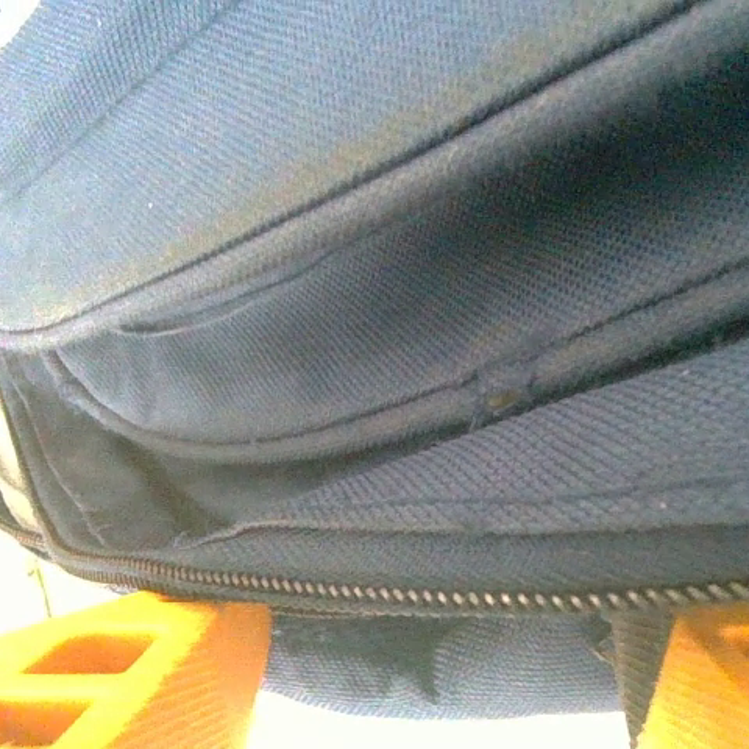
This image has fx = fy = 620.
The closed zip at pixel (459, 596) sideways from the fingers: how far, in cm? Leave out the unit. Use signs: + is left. -0.2
